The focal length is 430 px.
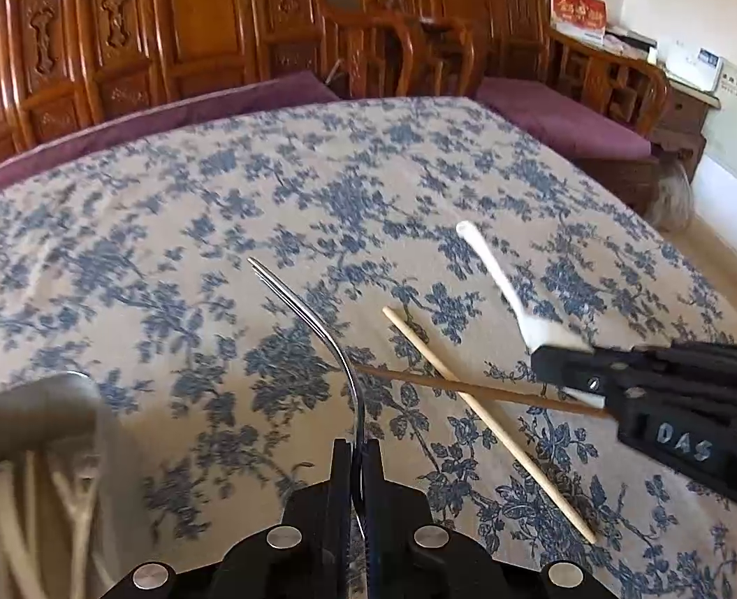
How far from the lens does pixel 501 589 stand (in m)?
0.058

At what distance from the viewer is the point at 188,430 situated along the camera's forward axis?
21.5 centimetres

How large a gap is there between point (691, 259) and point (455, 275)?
5.029 ft

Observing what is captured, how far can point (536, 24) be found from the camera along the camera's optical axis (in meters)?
1.245

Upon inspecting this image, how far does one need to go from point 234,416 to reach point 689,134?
1.751 metres

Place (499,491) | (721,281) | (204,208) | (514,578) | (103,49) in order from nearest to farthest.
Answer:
(514,578)
(499,491)
(204,208)
(103,49)
(721,281)

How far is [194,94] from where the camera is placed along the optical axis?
1037 millimetres

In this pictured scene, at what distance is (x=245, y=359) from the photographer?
0.253m

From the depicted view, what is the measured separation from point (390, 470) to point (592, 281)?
24.0 cm

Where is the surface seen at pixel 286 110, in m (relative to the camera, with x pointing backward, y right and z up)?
(-0.586, -0.119, 0.282)

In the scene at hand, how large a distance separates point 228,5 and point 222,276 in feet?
3.501

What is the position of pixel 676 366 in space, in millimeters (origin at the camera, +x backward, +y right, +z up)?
(-155, 139, -26)

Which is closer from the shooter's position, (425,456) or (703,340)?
(425,456)

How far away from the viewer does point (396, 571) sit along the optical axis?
0.069 m

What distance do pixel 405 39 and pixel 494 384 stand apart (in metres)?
0.666

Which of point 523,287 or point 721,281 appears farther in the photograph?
point 721,281

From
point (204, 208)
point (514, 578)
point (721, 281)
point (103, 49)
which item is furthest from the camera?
point (721, 281)

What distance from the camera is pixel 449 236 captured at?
1.173 feet

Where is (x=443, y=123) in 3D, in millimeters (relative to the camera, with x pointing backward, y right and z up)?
(-571, 107, 253)

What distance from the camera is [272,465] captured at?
20.5 cm

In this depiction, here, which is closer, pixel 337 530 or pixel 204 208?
pixel 337 530

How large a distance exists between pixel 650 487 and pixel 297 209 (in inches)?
13.75

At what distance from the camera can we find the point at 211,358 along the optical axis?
25.2 cm
